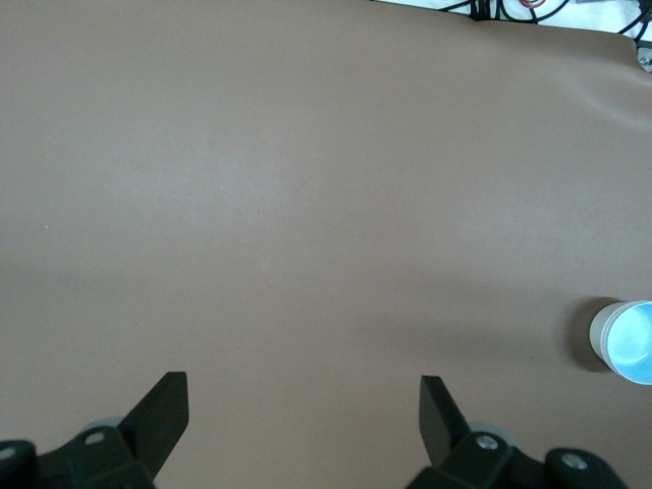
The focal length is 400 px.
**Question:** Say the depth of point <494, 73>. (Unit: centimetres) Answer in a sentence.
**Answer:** The camera is separated from point <494, 73> by 60.2 centimetres.

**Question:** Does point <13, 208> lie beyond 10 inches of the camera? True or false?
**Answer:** True

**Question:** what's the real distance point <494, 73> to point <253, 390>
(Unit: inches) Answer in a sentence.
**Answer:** The distance separating point <494, 73> and point <253, 390> is roughly 24.5 inches.

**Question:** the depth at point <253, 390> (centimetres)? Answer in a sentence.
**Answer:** The distance from the camera to point <253, 390> is 62.7 centimetres.

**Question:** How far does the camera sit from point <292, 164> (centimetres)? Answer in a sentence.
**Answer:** The z-distance from the camera to point <292, 164> is 61.1 centimetres.

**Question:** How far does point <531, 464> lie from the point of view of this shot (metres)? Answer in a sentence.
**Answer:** The depth of point <531, 464> is 0.105 metres.

